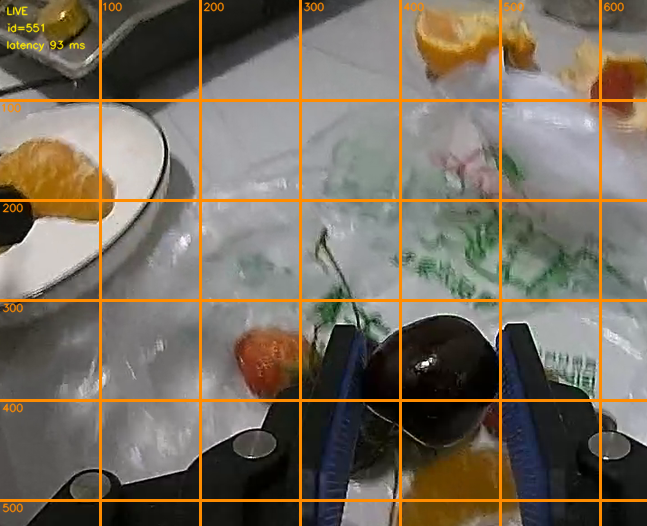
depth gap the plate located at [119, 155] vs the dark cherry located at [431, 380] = 224mm
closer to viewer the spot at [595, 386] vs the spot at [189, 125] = the spot at [595, 386]
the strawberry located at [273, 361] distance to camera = 210mm
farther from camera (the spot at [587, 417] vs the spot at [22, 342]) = the spot at [22, 342]
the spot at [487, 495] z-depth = 171mm
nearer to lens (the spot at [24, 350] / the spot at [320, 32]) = the spot at [24, 350]
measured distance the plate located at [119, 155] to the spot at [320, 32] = 248mm
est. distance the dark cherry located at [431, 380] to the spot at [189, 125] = 325mm
